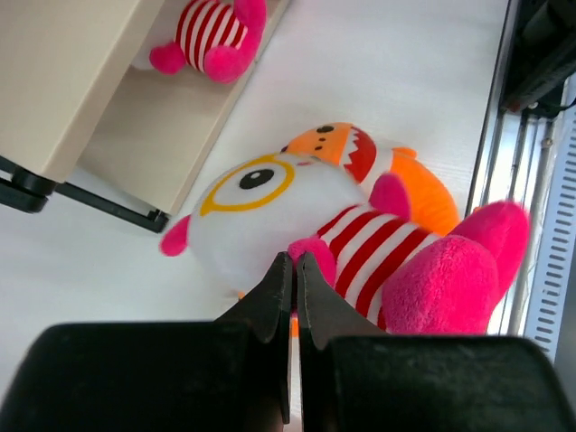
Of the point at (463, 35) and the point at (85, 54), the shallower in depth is the point at (85, 54).
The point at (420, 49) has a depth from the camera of 0.464 m.
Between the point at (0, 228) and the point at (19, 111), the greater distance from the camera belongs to the point at (0, 228).
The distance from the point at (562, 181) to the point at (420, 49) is 0.246 m.
